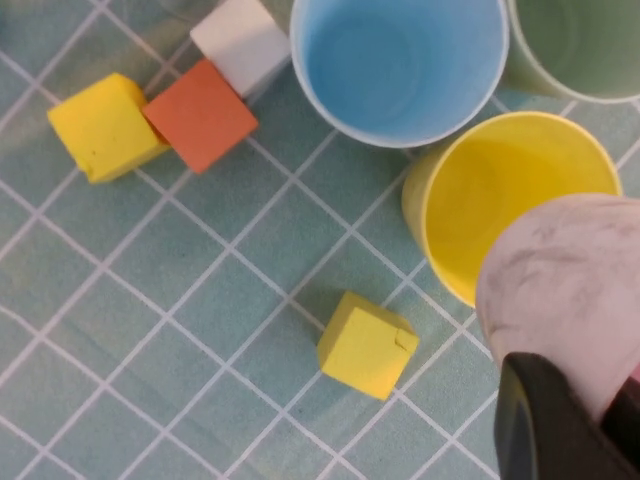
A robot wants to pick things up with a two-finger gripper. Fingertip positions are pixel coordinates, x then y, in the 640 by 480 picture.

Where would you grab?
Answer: [[312, 312], [411, 363]]

